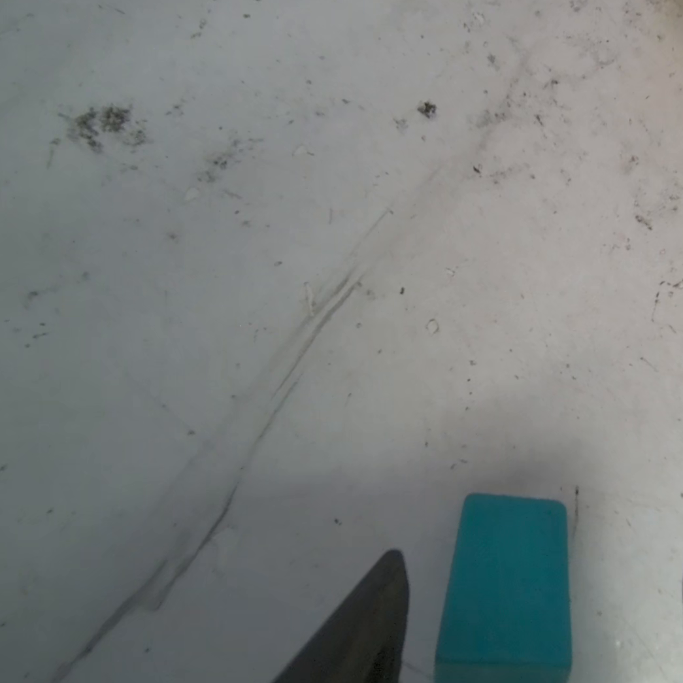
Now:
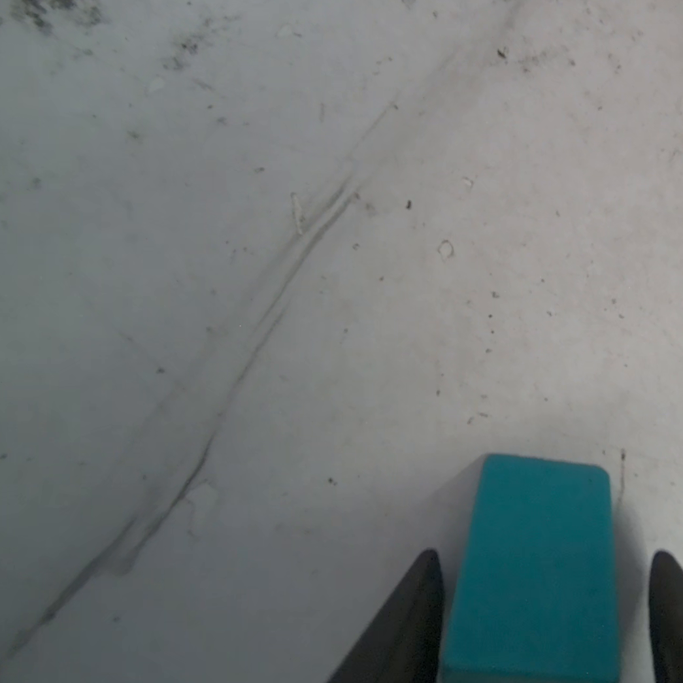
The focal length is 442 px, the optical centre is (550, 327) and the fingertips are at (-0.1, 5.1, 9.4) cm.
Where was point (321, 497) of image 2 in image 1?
[328, 536]
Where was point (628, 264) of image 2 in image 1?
[578, 335]
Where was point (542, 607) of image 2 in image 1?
[512, 610]
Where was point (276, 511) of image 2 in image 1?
[289, 549]
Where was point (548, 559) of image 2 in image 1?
[517, 574]
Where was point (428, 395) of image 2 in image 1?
[418, 447]
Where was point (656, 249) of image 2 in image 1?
[600, 324]
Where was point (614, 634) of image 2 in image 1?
[568, 629]
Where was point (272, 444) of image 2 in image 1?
[287, 491]
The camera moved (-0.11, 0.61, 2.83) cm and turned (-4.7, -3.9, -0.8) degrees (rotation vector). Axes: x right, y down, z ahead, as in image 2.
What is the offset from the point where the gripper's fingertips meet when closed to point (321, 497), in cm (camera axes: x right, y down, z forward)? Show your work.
Match in image 1: (328, 536)
Lens distortion: small
Corrected for the turn = (328, 536) rotated by (4.7, 3.9, 0.8) degrees = (369, 485)
Disparity in x = 369 - 321 = 48 px
Pixels from centre = 369 - 550 = -181 px
Depth = (focal length * move right - pixels from centre * move ahead) / disparity = (442 * (-0.11) - (-181) * 2.83) / 48 = (-48.62 - (-512.23)) / 48 = 463.61 / 48 = 9.7 cm
Right of the camera: about -5.0 cm
Down from the camera: about 3.5 cm
From the fingertips = (right, down, depth) - fingertips = (-5.0, 3.5, 9.7) - (-0.1, 5.1, 9.4) = (-4.9, -1.6, 0.3) cm
If I closed now, would that point be between the fingertips? maybe
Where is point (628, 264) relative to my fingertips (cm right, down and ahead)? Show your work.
Match in image 1: (578, 335)
Lens distortion: small, but non-square pixels can throw off triangulation
Estimated depth: about 11.3 cm
Right of the camera = (x - centre x) * depth / focal length = (628 - 550) * 11.3 / 442 = 2.0 cm
Down from the camera = (y - centre y) * depth / focal length = (264 - 327) * 11.3 / 442 = -1.6 cm
From the fingertips = (right, down, depth) - fingertips = (2.0, -1.6, 11.3) - (-0.1, 5.1, 9.4) = (2.1, -6.7, 1.9) cm
If I closed now, would that point be between the fingertips? no
